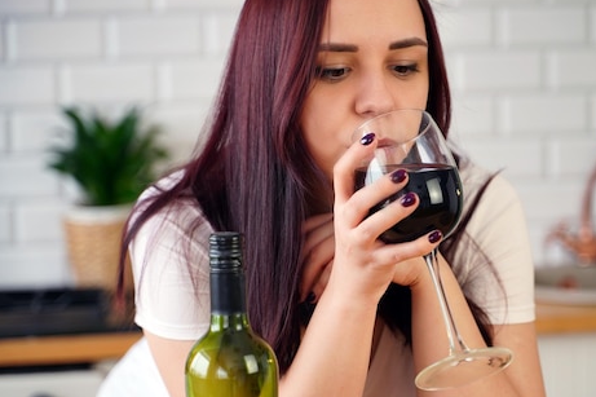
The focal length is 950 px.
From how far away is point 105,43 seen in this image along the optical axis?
8.69 ft

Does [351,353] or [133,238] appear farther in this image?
[133,238]

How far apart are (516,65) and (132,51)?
1.08 m

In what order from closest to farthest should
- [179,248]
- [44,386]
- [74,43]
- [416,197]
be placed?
[416,197] → [179,248] → [44,386] → [74,43]

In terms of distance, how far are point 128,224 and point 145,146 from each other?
121cm

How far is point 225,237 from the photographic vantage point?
762 millimetres

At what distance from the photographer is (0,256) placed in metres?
2.68

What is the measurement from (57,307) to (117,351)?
34 cm

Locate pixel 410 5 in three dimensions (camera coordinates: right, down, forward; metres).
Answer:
(0.16, -0.27, 1.31)

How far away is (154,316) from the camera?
130cm

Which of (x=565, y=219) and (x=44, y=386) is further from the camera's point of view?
(x=565, y=219)

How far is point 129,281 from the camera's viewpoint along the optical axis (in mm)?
2306

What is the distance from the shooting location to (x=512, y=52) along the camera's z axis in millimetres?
2687

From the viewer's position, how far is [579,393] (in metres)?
2.09

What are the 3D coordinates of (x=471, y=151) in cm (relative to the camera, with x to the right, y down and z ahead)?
(49, -13, 270)

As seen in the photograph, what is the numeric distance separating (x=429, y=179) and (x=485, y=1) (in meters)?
1.80

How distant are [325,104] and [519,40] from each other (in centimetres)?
159

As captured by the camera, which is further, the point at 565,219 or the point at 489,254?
the point at 565,219

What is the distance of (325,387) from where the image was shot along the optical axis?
1.13m

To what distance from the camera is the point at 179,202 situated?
139cm

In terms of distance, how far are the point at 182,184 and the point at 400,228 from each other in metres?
0.49

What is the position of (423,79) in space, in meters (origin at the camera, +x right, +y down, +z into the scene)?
(0.17, -0.16, 1.30)

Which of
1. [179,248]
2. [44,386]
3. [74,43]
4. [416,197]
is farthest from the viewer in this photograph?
[74,43]
